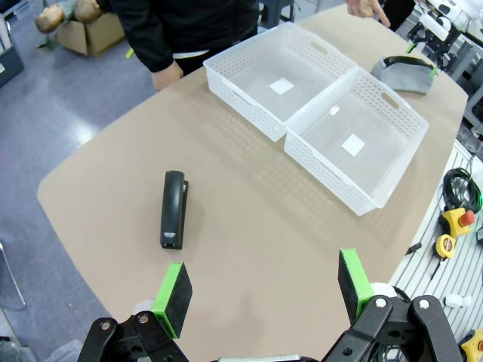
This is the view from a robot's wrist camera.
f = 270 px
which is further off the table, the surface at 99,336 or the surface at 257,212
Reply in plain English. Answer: It's the surface at 99,336.
